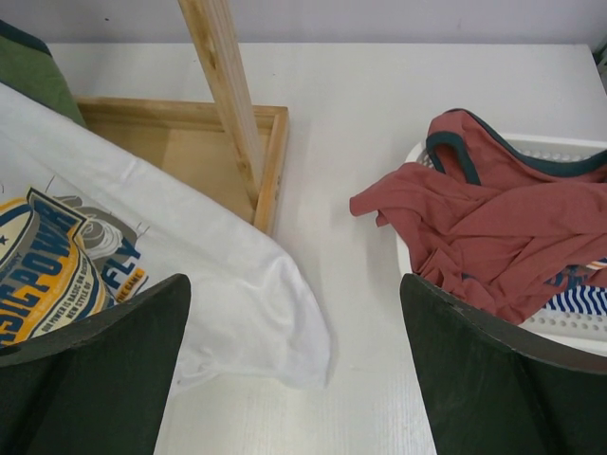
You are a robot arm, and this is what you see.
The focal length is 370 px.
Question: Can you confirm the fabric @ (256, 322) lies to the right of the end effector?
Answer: no

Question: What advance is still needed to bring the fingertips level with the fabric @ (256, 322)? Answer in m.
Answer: Roughly 0.11 m.

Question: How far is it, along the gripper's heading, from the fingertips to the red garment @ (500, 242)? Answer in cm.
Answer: Around 19 cm to go.

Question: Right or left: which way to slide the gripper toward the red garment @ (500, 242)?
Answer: Pretty sure it's right.

